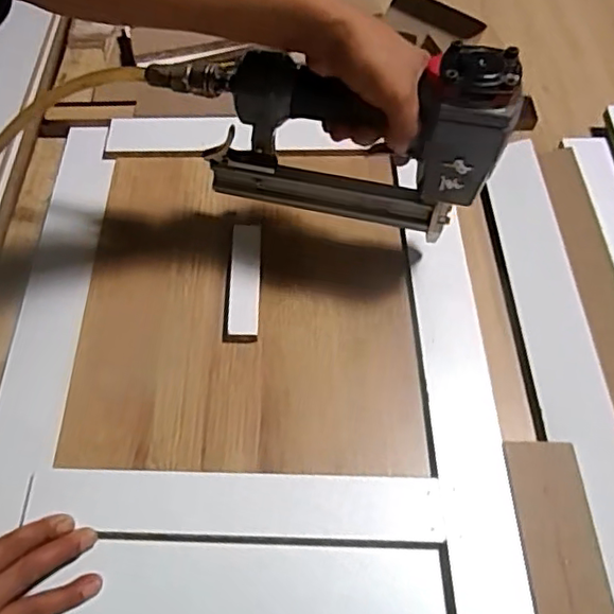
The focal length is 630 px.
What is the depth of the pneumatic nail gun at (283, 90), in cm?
49.4
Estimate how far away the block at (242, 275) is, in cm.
56.4
